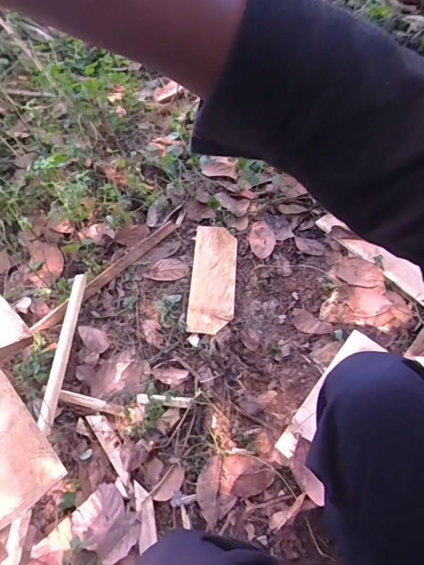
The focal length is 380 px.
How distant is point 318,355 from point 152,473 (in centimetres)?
42.4

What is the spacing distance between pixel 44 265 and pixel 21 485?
559mm

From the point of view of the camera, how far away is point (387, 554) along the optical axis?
16.37 inches

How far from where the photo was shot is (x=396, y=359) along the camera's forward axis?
0.42 metres

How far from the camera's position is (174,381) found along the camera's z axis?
0.81m

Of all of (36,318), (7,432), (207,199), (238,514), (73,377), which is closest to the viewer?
(7,432)

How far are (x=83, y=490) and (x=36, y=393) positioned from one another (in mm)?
230

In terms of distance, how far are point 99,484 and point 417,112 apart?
0.80 meters

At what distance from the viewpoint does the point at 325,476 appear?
0.43m

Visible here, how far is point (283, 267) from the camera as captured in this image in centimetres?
94.4

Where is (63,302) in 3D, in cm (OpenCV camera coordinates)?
(-36.7, 4.8, 92.8)

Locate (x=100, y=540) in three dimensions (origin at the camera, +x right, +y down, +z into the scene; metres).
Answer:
(-0.203, 0.468, 0.681)

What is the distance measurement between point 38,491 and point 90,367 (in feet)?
0.96

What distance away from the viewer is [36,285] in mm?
977

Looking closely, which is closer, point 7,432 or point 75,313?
point 7,432

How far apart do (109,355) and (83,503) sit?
29.5 cm

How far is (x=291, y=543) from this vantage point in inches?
26.45

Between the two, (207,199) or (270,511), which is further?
(207,199)

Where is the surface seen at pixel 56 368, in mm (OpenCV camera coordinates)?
(-342, 189, 824)

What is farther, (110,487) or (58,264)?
(58,264)

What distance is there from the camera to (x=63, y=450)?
76.9 cm

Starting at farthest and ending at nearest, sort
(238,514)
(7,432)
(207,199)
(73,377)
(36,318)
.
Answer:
1. (207,199)
2. (36,318)
3. (73,377)
4. (238,514)
5. (7,432)

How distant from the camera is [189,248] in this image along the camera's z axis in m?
1.00
